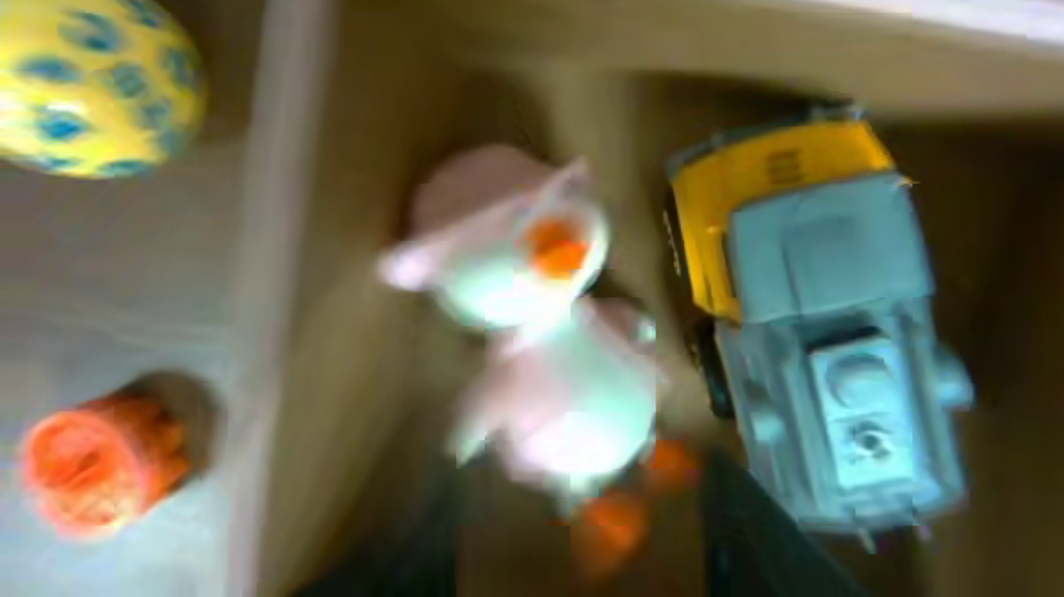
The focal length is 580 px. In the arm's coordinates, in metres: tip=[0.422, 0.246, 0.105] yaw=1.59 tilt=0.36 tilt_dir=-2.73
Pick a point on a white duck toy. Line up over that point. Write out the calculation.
White duck toy: pixel (537, 366)
Where the gripper would land: (601, 374)
Offset right in the image ≈ -0.018 m
Offset up in the image ≈ 0.002 m
Image right, in the arm's axes = (cos(yaw), sin(yaw)) = (cos(1.59), sin(1.59)) = (-0.019, 1.000)
Image up, in the arm's axes = (-sin(yaw), cos(yaw)) = (-1.000, -0.019)
Move = offset right * image right + offset up * image up = -0.018 * (-0.019, 1.000) + 0.002 * (-1.000, -0.019) = (-0.002, -0.018) m
Target = tip + move = (0.422, 0.246) + (-0.002, -0.018) = (0.420, 0.228) m
Length of the move = sqrt((-0.002)^2 + (-0.018)^2) = 0.018 m
Lined up to begin with (within 0.02 m)? 0.018 < 0.02, so yes
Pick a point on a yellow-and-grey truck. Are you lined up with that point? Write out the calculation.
Yellow-and-grey truck: pixel (829, 314)
Where the gripper would land: (601, 374)
Offset right in the image ≈ 0.052 m
Offset up in the image ≈ 0.023 m
Image right, in the arm's axes = (cos(yaw), sin(yaw)) = (cos(1.59), sin(1.59)) = (-0.019, 1.000)
Image up, in the arm's axes = (-sin(yaw), cos(yaw)) = (-1.000, -0.019)
Move = offset right * image right + offset up * image up = 0.052 * (-0.019, 1.000) + 0.023 * (-1.000, -0.019) = (-0.024, 0.052) m
Target = tip + move = (0.422, 0.246) + (-0.024, 0.052) = (0.398, 0.298) m
Length of the move = sqrt((-0.024)^2 + 0.052^2) = 0.057 m
Lined up (within 0.02 m)? 0.057 >= 0.02, so no
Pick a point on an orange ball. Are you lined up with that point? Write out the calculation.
Orange ball: pixel (106, 460)
Where the gripper would land: (601, 374)
Offset right in the image ≈ -0.191 m
Offset up in the image ≈ -0.049 m
Image right, in the arm's axes = (cos(yaw), sin(yaw)) = (cos(1.59), sin(1.59)) = (-0.019, 1.000)
Image up, in the arm's axes = (-sin(yaw), cos(yaw)) = (-1.000, -0.019)
Move = offset right * image right + offset up * image up = -0.191 * (-0.019, 1.000) + (-0.049) * (-1.000, -0.019) = (0.053, -0.190) m
Target = tip + move = (0.422, 0.246) + (0.053, -0.190) = (0.475, 0.056) m
Length of the move = sqrt(0.053^2 + (-0.190)^2) = 0.197 m
Lined up (within 0.02 m)? 0.197 >= 0.02, so no
